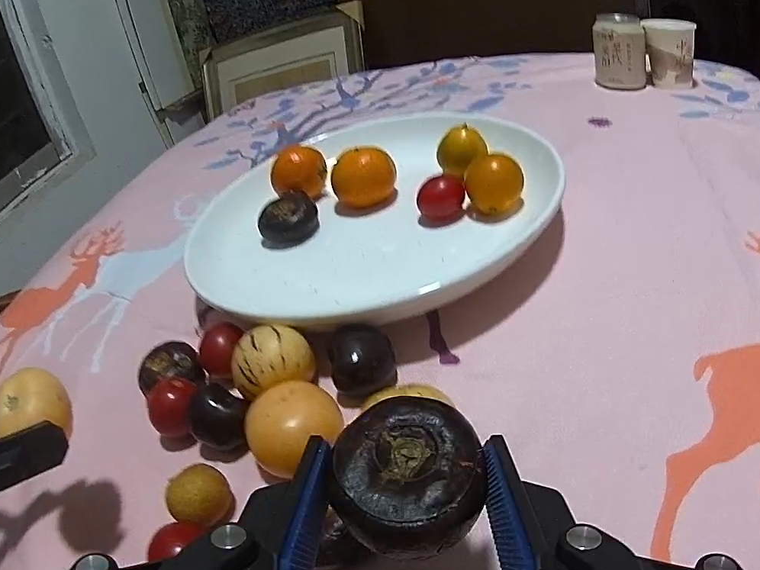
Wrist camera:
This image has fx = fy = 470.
Q: If the pale yellow round fruit at (272,355) were turned to face the red tomato at (441,197), would it be facing to the right or left in the photo?
A: right
Q: If you swept your eyes down from the top edge of the picture, which of the red tomato at (441,197) or the pale yellow round fruit at (272,355) would you come to first?
A: the red tomato
Q: Which way, left or right in the camera's view, would the red tomato at (441,197) move if kicked on the side turned toward the pale yellow round fruit at (272,355)?
A: right
